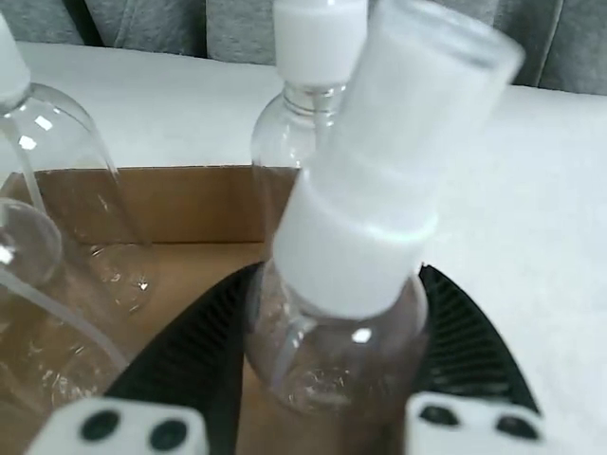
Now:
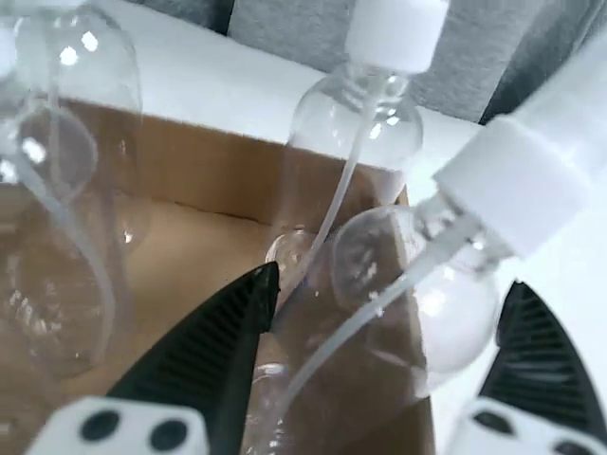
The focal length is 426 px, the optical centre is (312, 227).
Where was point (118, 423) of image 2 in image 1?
on the gripper
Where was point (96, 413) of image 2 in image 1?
on the gripper
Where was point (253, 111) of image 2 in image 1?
[243, 128]
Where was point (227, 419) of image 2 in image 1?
on the gripper
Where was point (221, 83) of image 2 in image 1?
[208, 108]
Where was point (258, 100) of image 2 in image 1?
[246, 116]
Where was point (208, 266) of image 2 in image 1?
hidden
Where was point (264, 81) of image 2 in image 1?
[249, 94]
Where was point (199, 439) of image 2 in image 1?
on the gripper
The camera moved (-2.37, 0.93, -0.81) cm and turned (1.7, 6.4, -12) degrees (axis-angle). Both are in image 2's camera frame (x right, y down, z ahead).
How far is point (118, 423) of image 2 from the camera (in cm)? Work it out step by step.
Same point in image 1: it moves with the camera, so can't triangulate
Depth: about 7.1 cm
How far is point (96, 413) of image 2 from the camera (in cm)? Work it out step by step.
Same point in image 1: it moves with the camera, so can't triangulate
Depth: about 7.3 cm
